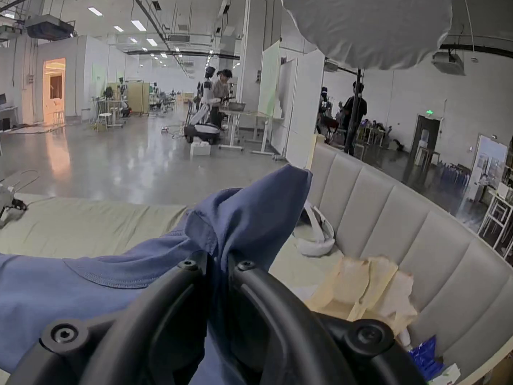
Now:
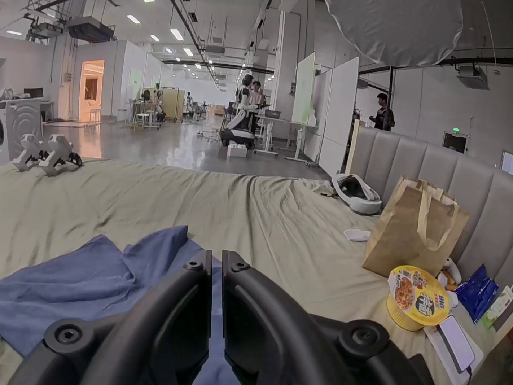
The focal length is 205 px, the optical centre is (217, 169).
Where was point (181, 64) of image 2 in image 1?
[148, 53]
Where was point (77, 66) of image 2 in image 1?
[39, 67]
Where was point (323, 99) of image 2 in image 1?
[289, 89]
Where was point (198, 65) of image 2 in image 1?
[163, 54]
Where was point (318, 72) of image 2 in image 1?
[284, 61]
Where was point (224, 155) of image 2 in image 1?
[187, 155]
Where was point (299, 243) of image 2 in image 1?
hidden
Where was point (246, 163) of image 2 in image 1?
[210, 162]
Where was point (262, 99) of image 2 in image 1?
[225, 91]
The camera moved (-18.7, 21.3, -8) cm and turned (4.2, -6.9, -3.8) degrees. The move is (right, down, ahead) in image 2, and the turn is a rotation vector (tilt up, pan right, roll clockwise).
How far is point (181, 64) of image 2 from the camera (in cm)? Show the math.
Same point in image 1: (148, 53)
Lens distortion: too large to triangulate
Depth by eye ≈ 713.8 cm
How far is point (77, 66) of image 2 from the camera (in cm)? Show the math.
Same point in image 1: (39, 67)
Lens distortion: too large to triangulate
Depth by eye ≈ 572.0 cm
